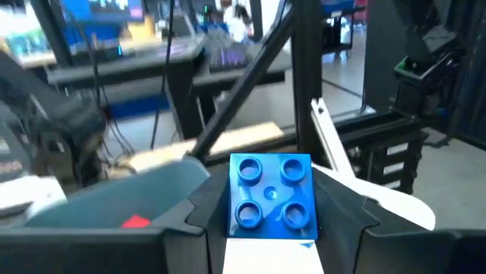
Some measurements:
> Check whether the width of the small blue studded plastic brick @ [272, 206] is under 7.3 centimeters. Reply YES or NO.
YES
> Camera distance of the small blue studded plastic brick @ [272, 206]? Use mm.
85 millimeters
